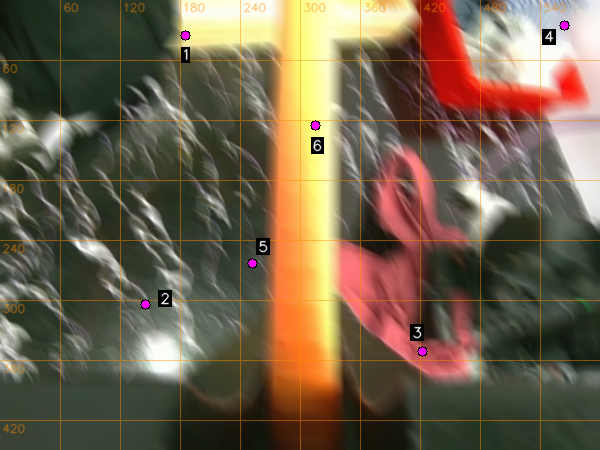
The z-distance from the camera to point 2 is 16.5 inches.
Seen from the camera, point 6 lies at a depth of 3.1 inches.
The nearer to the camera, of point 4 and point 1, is point 1.
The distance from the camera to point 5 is 18.8 inches.
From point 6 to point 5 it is 16.0 inches.
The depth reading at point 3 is 19.6 inches.
